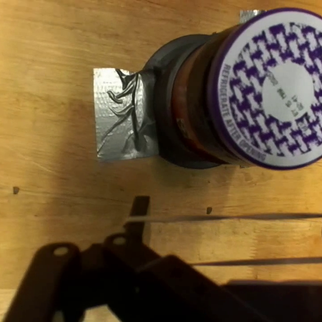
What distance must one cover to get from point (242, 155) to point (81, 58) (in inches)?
6.29

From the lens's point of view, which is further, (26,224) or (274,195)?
(274,195)

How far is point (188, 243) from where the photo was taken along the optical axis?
0.903 ft

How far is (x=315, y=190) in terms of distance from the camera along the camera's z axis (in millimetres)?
287

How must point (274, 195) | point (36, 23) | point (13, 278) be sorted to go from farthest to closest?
point (274, 195) > point (13, 278) > point (36, 23)

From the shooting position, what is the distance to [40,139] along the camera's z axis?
246 mm

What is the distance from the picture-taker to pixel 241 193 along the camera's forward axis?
277mm

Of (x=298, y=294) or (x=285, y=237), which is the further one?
(x=285, y=237)

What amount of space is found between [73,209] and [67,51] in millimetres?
118

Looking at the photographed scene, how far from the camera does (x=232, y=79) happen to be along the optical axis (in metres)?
0.127

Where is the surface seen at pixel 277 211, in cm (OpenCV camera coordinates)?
(10.3, 4.5, 28.4)

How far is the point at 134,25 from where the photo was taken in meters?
0.245

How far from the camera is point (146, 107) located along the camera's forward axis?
9.83 inches

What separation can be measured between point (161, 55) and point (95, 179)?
0.352 feet

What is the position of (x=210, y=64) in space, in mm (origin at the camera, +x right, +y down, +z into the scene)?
(20, -40, 134)

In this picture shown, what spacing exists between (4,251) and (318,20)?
25.2cm

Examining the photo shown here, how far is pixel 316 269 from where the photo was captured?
0.299 meters

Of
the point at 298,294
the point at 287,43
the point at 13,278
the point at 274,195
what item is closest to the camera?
the point at 298,294

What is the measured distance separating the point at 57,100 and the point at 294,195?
21.1 centimetres

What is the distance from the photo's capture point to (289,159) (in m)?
0.135

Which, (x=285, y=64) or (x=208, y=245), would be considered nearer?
(x=285, y=64)

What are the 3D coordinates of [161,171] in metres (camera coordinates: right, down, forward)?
(0.000, 0.008, 0.263)

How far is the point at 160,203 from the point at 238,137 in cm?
14.7
